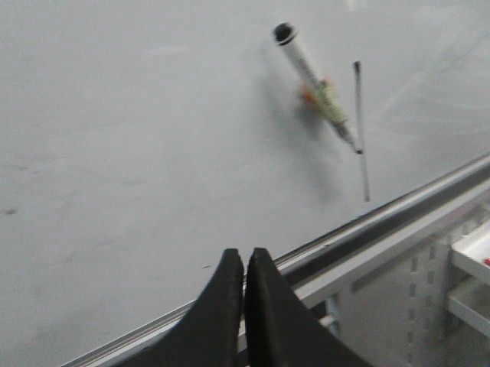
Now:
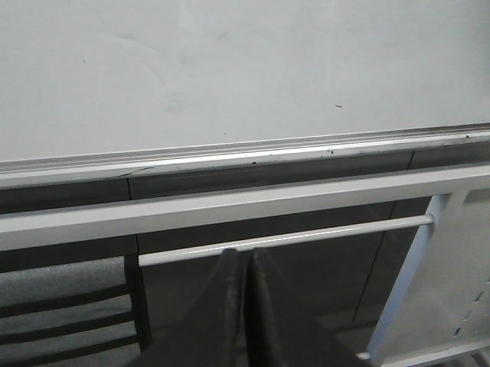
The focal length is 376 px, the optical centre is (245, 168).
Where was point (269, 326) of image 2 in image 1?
on the gripper
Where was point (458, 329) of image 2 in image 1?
out of view
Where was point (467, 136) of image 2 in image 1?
[325, 245]
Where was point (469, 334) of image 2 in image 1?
out of view
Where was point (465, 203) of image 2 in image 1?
[353, 293]
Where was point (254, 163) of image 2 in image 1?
[145, 348]
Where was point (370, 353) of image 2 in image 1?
out of view
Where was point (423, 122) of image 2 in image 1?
[286, 249]
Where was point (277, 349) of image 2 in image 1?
on the gripper
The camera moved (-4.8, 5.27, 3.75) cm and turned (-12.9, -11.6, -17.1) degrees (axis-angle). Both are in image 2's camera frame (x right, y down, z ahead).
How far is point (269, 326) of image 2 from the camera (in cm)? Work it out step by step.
Match in image 1: it moves with the camera, so can't triangulate
Estimated depth ≈ 7.3 cm
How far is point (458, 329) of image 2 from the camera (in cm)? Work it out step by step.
Match in image 1: out of view, so can't triangulate
Estimated depth ≈ 58.0 cm
